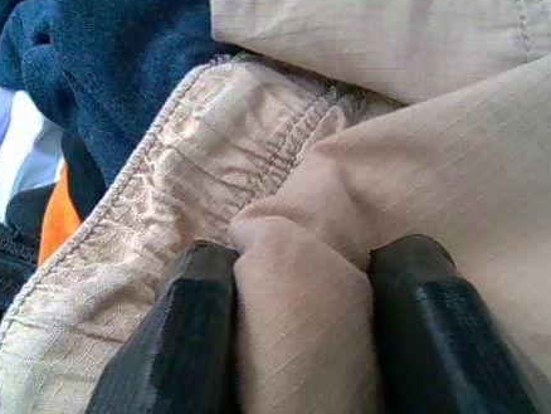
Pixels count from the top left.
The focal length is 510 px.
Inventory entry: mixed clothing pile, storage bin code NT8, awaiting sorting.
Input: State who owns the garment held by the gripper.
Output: I can't tell from the photo who owns it.
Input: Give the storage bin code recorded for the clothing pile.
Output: The storage bin code is NT8.
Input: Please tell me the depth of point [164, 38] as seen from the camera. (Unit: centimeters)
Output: 12
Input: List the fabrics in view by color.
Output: Tan, navy blue, white, orange, black and pale lavender
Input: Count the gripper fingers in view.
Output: Two
